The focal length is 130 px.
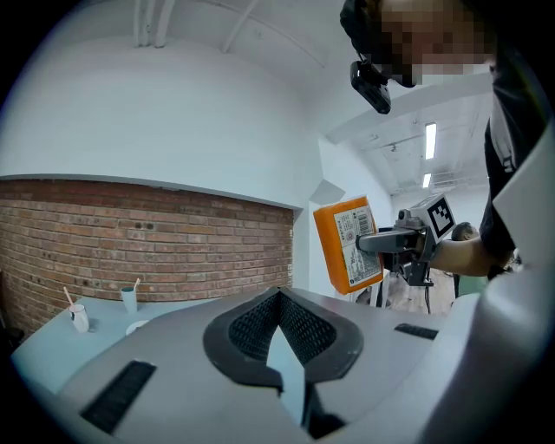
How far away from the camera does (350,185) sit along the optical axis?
1.82m

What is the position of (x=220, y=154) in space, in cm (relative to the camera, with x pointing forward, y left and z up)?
(72.6, 35.5, 42.4)

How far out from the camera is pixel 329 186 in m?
1.06

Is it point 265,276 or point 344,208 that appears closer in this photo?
point 344,208

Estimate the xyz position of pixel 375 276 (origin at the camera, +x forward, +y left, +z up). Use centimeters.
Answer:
(19.1, -17.2, -9.5)

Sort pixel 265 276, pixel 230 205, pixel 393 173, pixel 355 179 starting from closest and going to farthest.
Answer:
pixel 230 205, pixel 265 276, pixel 355 179, pixel 393 173

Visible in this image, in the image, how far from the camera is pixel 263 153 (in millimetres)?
915

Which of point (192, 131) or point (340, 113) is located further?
point (340, 113)

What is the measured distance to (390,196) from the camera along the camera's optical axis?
4524 mm

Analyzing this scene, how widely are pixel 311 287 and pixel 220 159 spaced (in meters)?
1.17

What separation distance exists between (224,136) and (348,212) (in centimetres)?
90.6

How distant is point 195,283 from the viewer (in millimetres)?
692

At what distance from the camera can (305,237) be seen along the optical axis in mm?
1090

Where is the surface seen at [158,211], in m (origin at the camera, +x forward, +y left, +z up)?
(0.605, 0.694, 0.067)

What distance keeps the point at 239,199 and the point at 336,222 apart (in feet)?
2.72

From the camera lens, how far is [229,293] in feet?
2.66

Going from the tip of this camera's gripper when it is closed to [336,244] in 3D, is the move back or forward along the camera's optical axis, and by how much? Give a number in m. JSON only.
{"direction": "forward", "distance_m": 0.091}

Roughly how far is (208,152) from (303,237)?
0.94 meters

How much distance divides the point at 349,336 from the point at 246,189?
851mm

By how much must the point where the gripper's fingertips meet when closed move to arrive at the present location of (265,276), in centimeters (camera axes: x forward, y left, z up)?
(88.4, 10.3, -37.2)

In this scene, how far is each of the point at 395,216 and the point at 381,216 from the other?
3.02 meters

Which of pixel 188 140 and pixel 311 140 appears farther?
pixel 311 140

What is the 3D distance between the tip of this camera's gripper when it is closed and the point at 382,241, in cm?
17.3

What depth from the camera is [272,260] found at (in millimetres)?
1048

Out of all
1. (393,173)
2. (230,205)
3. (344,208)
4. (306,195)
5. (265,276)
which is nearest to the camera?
(344,208)

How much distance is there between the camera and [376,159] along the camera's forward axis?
260.4 centimetres

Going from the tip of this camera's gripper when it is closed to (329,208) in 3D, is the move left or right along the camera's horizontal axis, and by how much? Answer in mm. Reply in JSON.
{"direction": "right", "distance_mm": 76}
